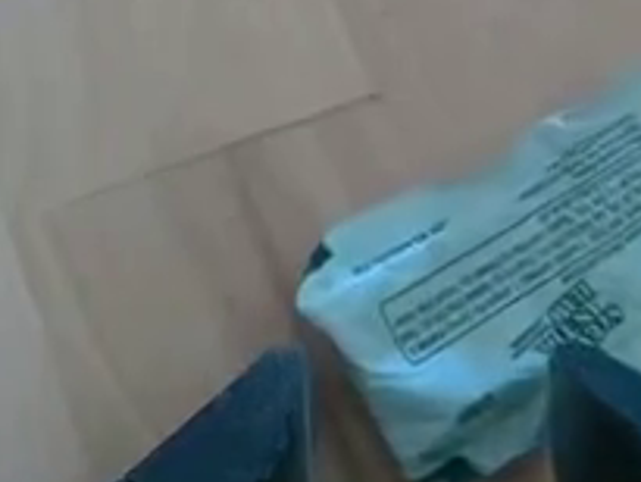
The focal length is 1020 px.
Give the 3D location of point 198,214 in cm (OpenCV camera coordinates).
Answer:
(-1.2, -0.3, 10.4)

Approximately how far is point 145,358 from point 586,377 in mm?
42

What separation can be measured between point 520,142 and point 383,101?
0.01 m

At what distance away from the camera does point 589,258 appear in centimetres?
10.3

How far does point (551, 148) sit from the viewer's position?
10.5 centimetres

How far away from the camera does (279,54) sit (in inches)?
4.33

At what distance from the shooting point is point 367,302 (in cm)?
9.8

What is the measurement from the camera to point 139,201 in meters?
0.10

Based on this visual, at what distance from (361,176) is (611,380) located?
3.3cm

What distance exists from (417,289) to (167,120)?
0.104ft

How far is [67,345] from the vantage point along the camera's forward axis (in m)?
0.10

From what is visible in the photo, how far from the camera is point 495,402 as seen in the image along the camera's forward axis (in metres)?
0.10

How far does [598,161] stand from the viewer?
0.347ft

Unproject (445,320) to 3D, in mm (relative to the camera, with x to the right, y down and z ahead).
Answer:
(12, 8, 99)

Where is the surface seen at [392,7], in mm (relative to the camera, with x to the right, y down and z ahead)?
(8, -26, 113)

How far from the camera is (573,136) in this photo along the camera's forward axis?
4.18 inches

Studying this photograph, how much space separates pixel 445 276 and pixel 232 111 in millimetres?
29

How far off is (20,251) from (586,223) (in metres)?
0.06
